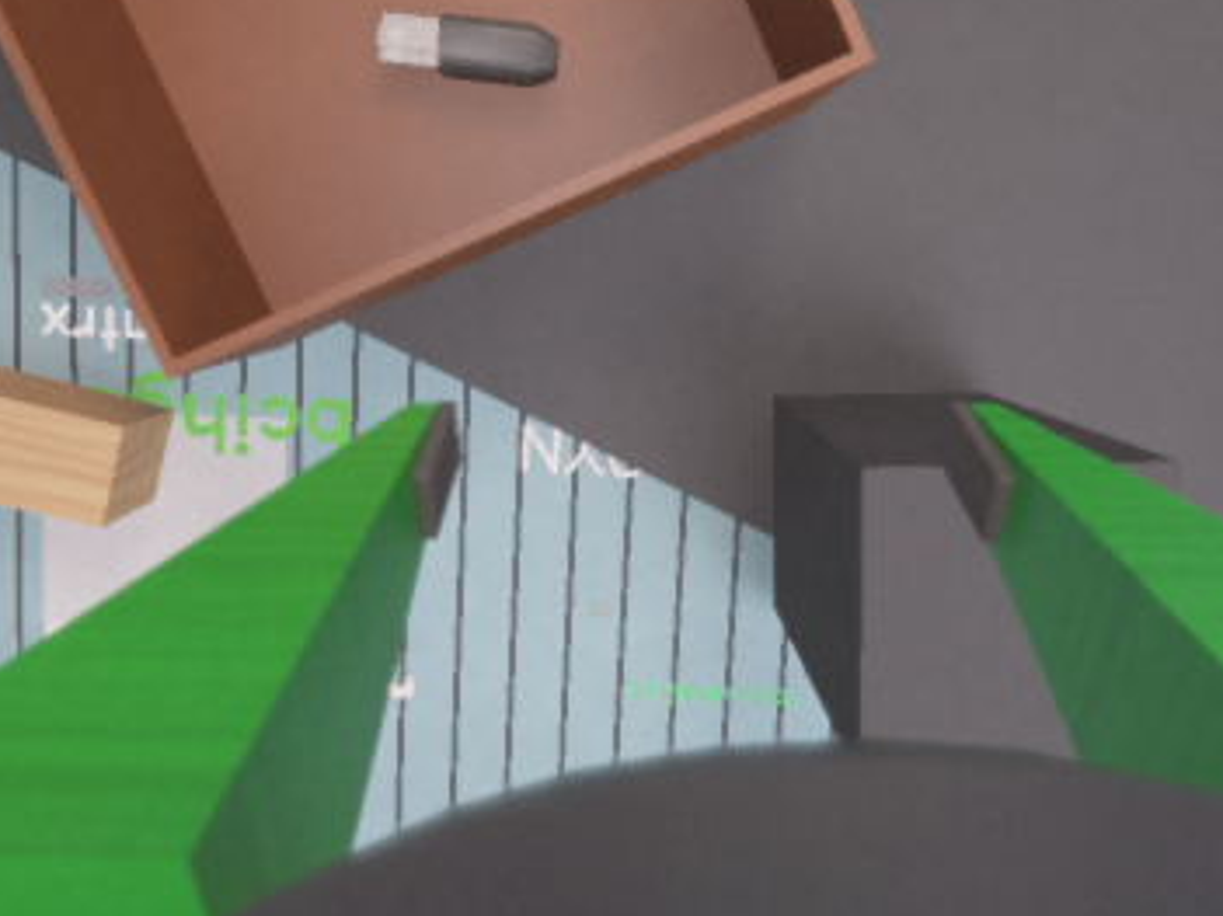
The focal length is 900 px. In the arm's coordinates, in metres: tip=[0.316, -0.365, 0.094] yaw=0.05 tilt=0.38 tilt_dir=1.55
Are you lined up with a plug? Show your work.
Plug: pixel (472, 50)
Spot straight below the gripper: (647, 337)
Offset right in the image: about -0.044 m
Offset up in the image: about 0.072 m
Image right, in the arm's axes = (cos(yaw), sin(yaw)) = (cos(0.05), sin(0.05)) = (0.999, 0.050)
Image up, in the arm's axes = (-sin(yaw), cos(yaw)) = (-0.050, 0.999)
Move = offset right * image right + offset up * image up = -0.044 * (0.999, 0.050) + 0.072 * (-0.050, 0.999) = (-0.048, 0.070) m
Goal = tip + move = (0.316, -0.365) + (-0.048, 0.070) = (0.268, -0.295) m
Distance to move = sqrt((-0.048)^2 + 0.070^2) = 0.085 m
Lined up (within 0.02 m)? 0.085 >= 0.02, so no
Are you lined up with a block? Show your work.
Block: pixel (907, 572)
Spot straight below the gripper: (647, 337)
Offset right in the image: about 0.043 m
Offset up in the image: about -0.035 m
Image right, in the arm's axes = (cos(yaw), sin(yaw)) = (cos(0.05), sin(0.05)) = (0.999, 0.050)
Image up, in the arm's axes = (-sin(yaw), cos(yaw)) = (-0.050, 0.999)
Move = offset right * image right + offset up * image up = 0.043 * (0.999, 0.050) + (-0.035) * (-0.050, 0.999) = (0.045, -0.033) m
Goal = tip + move = (0.316, -0.365) + (0.045, -0.033) = (0.361, -0.398) m
Distance to move = sqrt(0.045^2 + (-0.033)^2) = 0.056 m
Lined up (within 0.02 m)? 0.056 >= 0.02, so no
